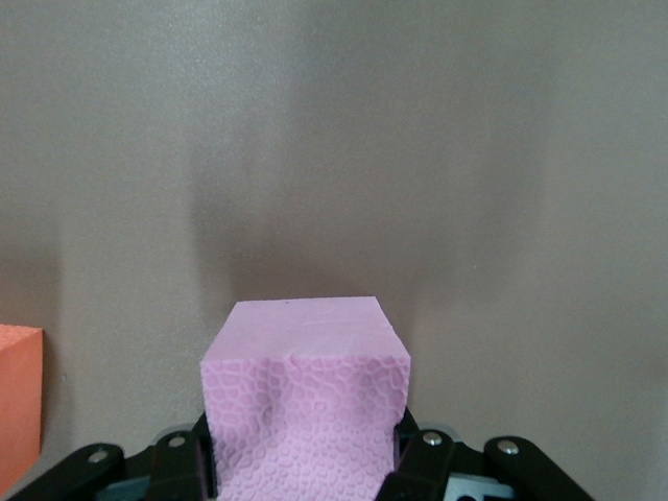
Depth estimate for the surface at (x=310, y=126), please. approx. 16.3 cm
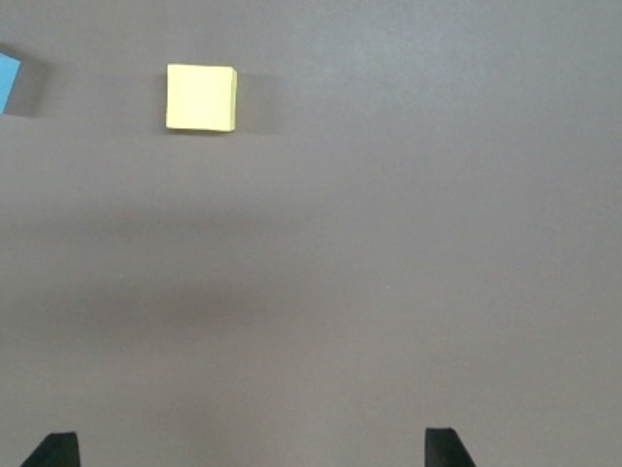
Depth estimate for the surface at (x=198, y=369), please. approx. 67.1 cm
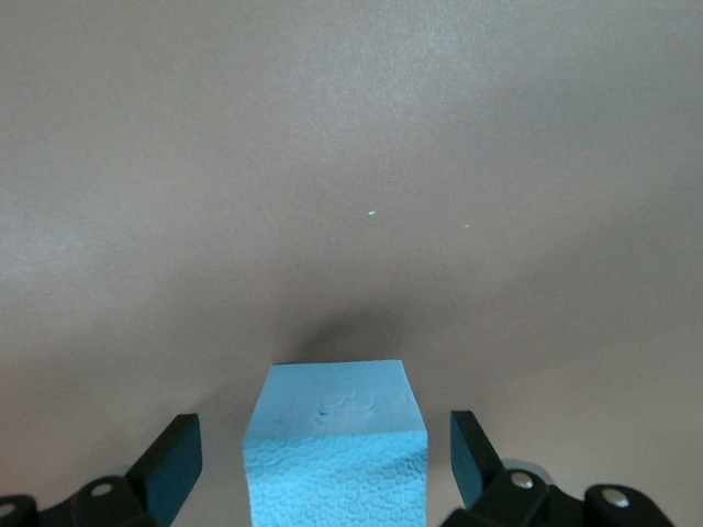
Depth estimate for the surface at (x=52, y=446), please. approx. 19.7 cm
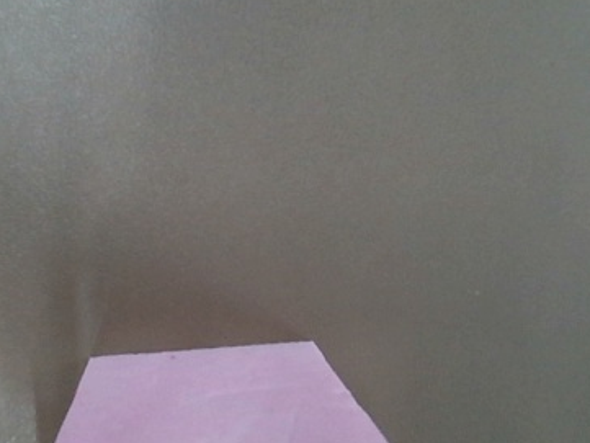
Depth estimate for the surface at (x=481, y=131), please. approx. 17.4 cm
